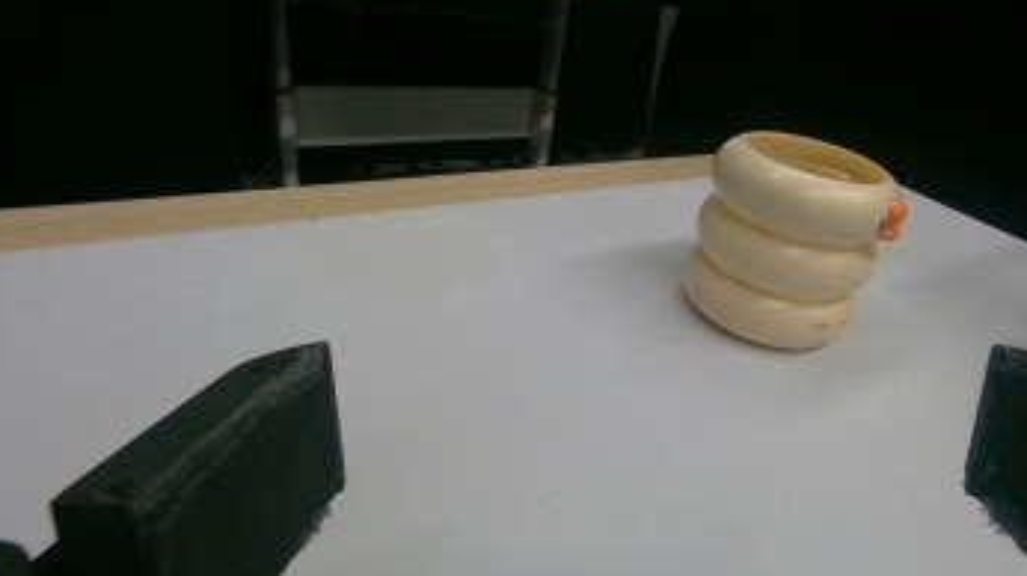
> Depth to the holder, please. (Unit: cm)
around 32.9 centimetres
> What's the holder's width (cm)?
around 9.7 centimetres
